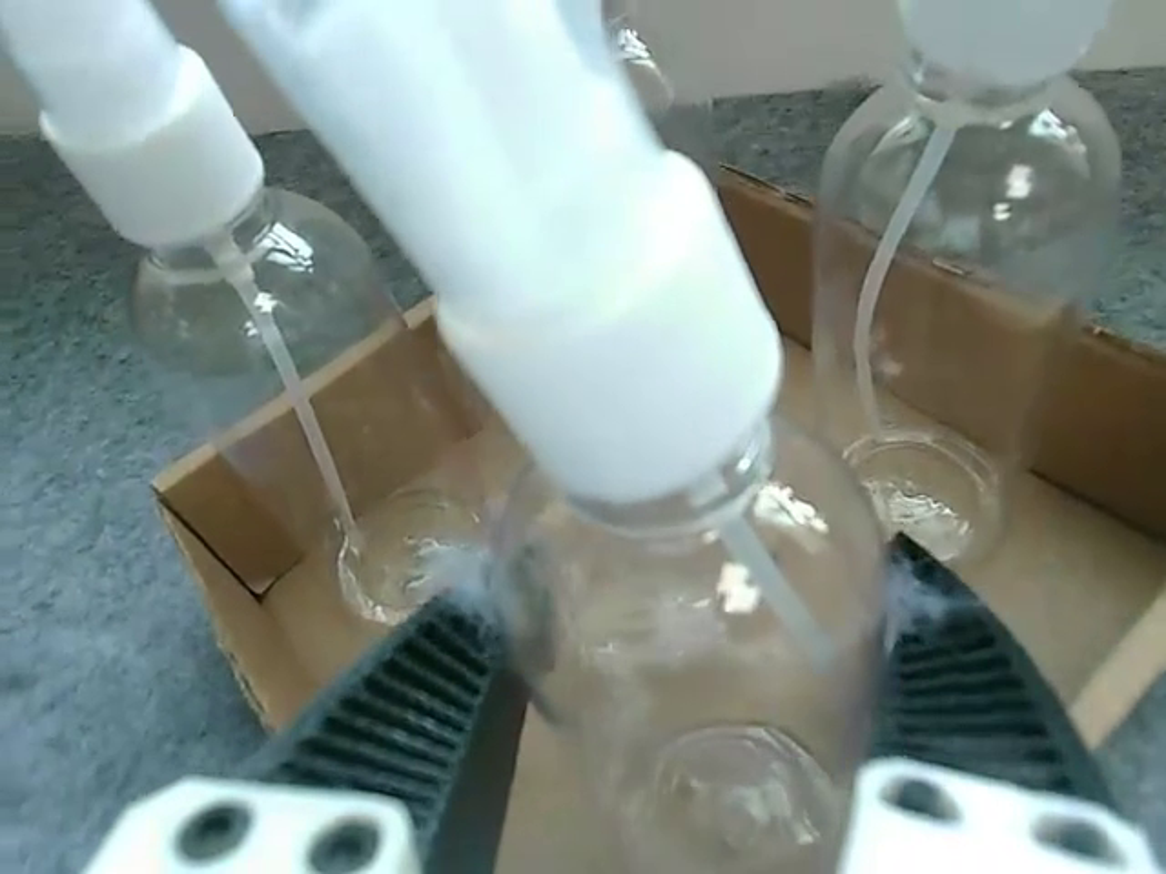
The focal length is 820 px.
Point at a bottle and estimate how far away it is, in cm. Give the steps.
Position in the image: (257, 290)
Endpoints: (149, 356), (321, 206)
Apparent span = sqrt((321 - 149)**2 + (356 - 206)**2) = 228 px
Physical span ~ 3.6 cm
Depth = focal length * physical span / apparent span = 820 * 3.6 / 228 = 12.9 cm
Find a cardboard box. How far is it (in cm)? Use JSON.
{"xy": [1075, 578], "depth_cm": 16.6}
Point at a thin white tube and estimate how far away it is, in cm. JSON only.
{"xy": [937, 146], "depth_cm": 11.2}
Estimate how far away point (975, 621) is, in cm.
9.3
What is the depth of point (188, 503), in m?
0.178
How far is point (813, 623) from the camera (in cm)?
8.8
